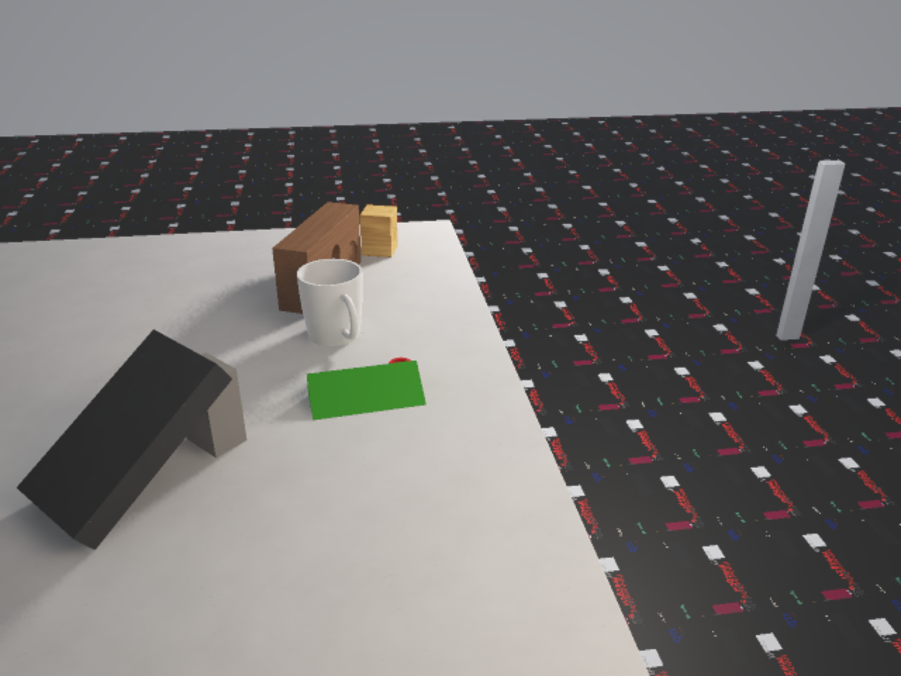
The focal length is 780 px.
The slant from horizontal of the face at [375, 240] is 90 degrees.
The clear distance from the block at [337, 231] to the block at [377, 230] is 2.7 cm.
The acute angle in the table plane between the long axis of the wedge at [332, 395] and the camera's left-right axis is 14 degrees.
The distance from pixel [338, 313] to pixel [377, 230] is 32.6 cm.
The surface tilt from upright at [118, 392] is 59 degrees.
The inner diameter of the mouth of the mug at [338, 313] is 8.6 cm.
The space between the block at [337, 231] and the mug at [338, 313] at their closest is 2.5 cm.
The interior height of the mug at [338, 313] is 9.5 cm.
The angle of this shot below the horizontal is 30 degrees.
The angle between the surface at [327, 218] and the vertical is 90 degrees.
